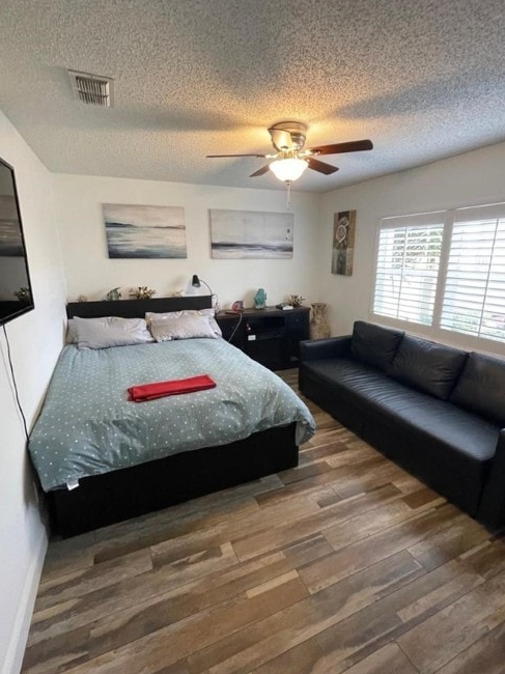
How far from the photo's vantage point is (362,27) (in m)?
1.23

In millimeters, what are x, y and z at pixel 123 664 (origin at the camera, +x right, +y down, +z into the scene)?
(-513, 1312, 1275)

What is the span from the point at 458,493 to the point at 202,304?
3225mm

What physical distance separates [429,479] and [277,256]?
3.30 meters

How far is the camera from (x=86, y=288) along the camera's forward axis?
3.79m

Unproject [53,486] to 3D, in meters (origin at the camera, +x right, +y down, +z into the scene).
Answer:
(-1.03, 0.78, 1.67)

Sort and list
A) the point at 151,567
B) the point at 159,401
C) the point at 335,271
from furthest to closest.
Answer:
1. the point at 335,271
2. the point at 159,401
3. the point at 151,567

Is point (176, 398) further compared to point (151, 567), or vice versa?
point (176, 398)

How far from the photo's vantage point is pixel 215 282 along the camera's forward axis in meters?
4.28

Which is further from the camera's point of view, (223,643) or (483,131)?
(483,131)

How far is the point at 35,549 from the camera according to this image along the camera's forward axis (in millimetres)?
1652

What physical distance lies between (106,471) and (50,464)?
0.92 ft

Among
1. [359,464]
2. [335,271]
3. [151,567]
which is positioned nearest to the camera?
[151,567]

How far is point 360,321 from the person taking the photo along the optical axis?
141 inches

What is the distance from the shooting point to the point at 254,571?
163 centimetres

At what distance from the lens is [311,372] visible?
333 cm

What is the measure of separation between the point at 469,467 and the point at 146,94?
279 cm

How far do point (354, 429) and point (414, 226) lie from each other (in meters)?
2.09

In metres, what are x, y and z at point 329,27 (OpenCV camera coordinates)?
(0.29, -1.17, 1.23)

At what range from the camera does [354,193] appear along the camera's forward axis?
3.94 meters

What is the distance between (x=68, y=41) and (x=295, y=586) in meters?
2.61

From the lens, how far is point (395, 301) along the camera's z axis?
11.4ft

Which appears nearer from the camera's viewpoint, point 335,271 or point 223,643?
point 223,643
